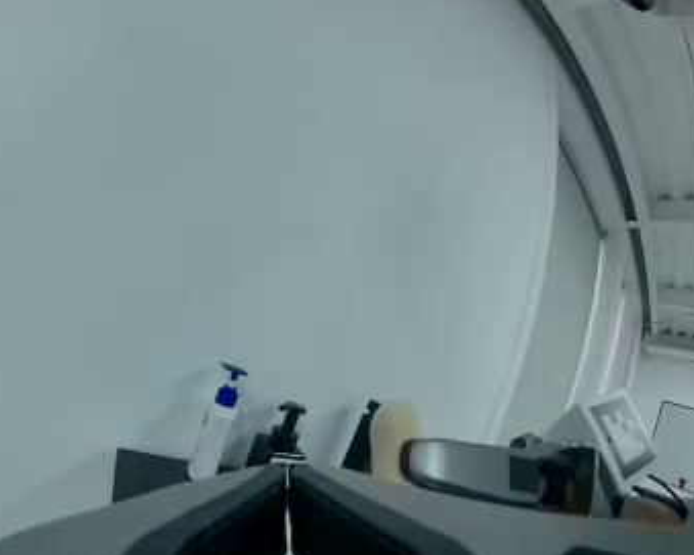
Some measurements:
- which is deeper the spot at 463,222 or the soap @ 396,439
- the spot at 463,222
